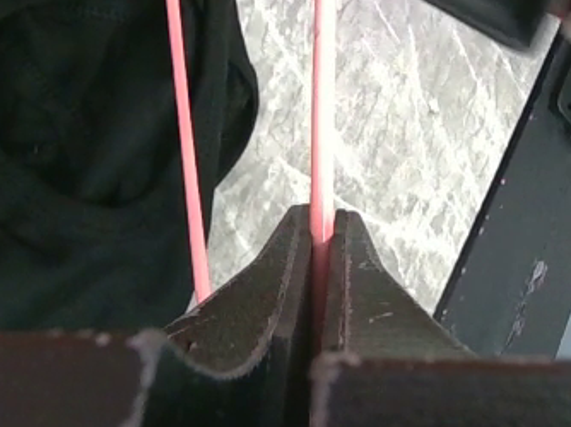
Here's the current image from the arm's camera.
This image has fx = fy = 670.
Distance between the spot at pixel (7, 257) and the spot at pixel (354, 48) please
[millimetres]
230
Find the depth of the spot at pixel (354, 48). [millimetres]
398
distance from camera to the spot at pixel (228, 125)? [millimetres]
336
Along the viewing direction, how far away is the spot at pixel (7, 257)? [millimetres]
262
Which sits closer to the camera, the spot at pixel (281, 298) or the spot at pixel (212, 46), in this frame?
spot at pixel (281, 298)
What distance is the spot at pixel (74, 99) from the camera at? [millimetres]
277
